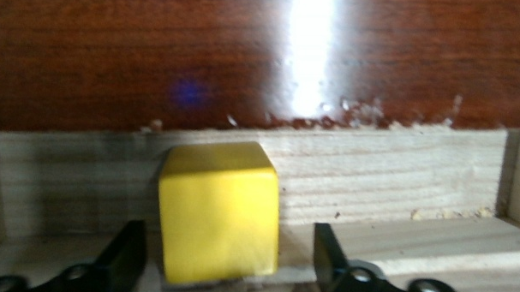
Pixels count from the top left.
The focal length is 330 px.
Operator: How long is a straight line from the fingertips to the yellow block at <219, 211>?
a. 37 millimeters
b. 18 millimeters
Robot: a. 37 millimeters
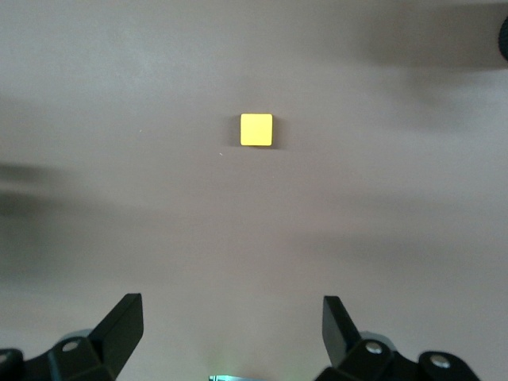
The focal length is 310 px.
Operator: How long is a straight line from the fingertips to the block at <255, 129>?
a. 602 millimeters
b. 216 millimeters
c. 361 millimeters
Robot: c. 361 millimeters
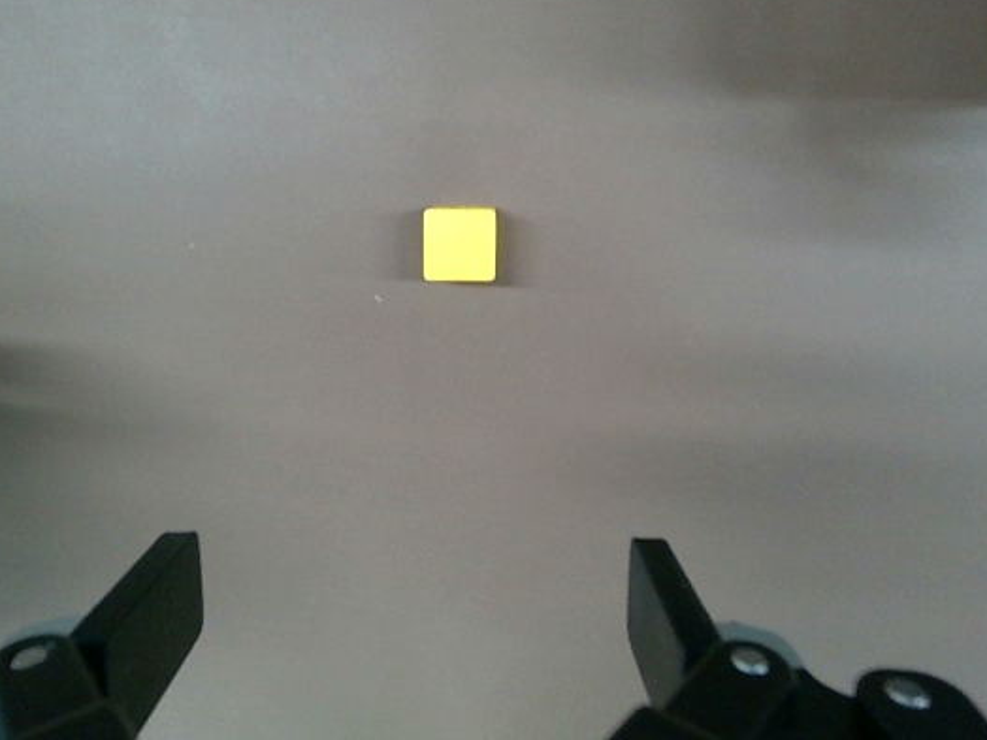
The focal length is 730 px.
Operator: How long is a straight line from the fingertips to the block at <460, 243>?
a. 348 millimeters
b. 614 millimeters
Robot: a. 348 millimeters
